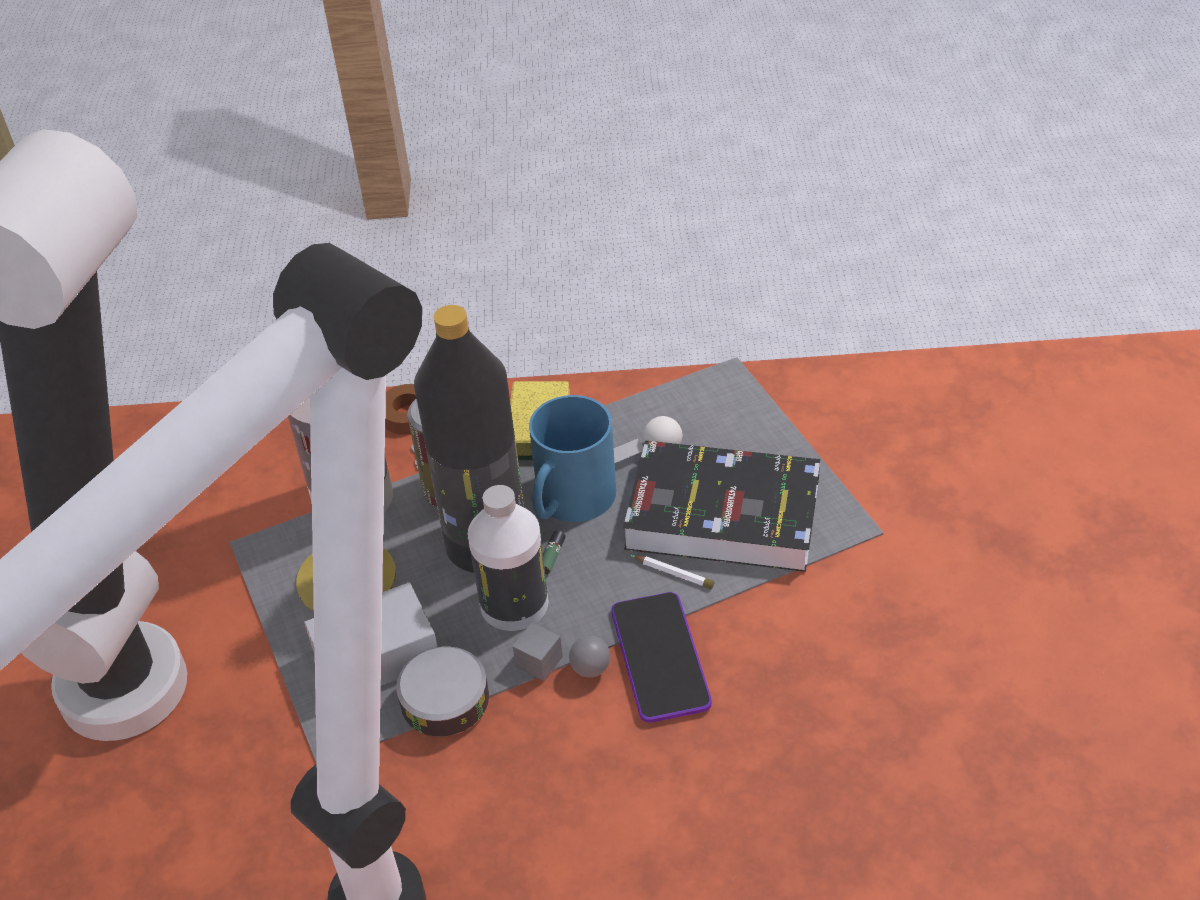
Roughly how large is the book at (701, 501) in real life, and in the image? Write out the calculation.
True size ≈ 18.9 cm
Edge pixels: (632, 493), (813, 515)
Size in pixels = √((813 - 632)² + (515 - 493)²) = 182 px
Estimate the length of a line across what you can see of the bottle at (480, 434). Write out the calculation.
True size ≈ 8.6 cm
Edge pixels: (425, 445), (513, 428)
Size in pixels = √((513 - 425)² + (445 - 428)²) = 90 px
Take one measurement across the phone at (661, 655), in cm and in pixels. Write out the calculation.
True size ≈ 6.9 cm
Edge pixels: (626, 666), (694, 647)
Size in pixels = √((694 - 626)² + (666 - 647)²) = 71 px
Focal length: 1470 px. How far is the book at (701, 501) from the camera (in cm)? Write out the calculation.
Depth = focal length × true size / size in pixels = 1470 × 18.9 / 182 = 152.7 cm
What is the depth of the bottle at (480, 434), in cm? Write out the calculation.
Depth = focal length × true size / size in pixels = 1470 × 8.6 / 90 = 140.5 cm
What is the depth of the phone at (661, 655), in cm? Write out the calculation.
Depth = focal length × true size / size in pixels = 1470 × 6.9 / 71 = 142.9 cm
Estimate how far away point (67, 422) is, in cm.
110.8
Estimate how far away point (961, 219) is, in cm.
321.2
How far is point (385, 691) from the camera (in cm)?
142.0
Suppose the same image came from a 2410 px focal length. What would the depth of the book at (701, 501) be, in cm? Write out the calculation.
Depth = focal length × true size / size in pixels = 2410 × 18.9 / 182 = 250.3 cm
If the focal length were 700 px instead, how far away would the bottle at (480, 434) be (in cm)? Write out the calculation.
Depth = focal length × true size / size in pixels = 700 × 8.6 / 90 = 66.9 cm
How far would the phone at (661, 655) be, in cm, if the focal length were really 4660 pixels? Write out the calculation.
Depth = focal length × true size / size in pixels = 4660 × 6.9 / 71 = 452.9 cm
